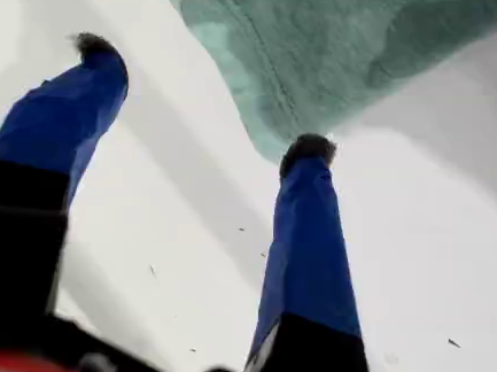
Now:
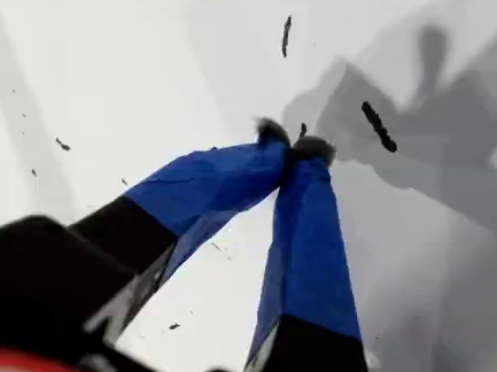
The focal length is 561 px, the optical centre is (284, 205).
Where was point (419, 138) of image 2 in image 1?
out of view
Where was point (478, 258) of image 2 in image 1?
out of view
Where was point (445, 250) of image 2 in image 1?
out of view
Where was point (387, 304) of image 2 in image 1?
out of view
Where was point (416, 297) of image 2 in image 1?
out of view
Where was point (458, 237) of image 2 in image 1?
out of view
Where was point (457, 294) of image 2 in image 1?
out of view
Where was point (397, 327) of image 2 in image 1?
out of view
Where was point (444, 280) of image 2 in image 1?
out of view
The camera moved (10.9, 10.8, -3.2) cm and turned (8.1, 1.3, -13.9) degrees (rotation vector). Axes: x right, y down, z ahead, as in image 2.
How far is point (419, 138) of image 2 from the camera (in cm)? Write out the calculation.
Same point in image 1: out of view, so can't triangulate
Estimated depth ≈ 14.6 cm
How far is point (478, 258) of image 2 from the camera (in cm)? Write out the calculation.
Same point in image 1: out of view, so can't triangulate
Estimated depth ≈ 14.5 cm
